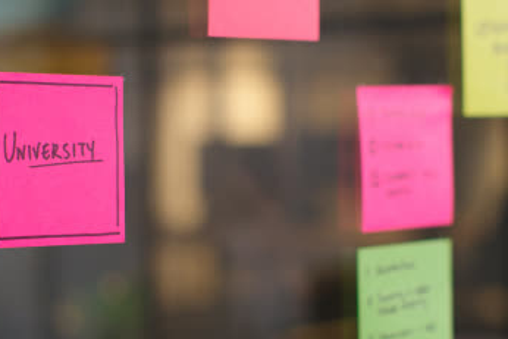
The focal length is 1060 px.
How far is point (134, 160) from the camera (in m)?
0.492
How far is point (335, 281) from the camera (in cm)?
54.8
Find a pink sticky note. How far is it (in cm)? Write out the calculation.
Pixel: (55, 160)
Endpoints: (53, 75), (56, 244)
Size in the image = sqrt((56 - 53)**2 + (244 - 75)**2) = 169 px
Physical size ~ 7.5 cm
Depth = focal length * physical size / size in the image = 1060 * 7.5 / 169 = 47.0 cm
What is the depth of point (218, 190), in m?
0.519
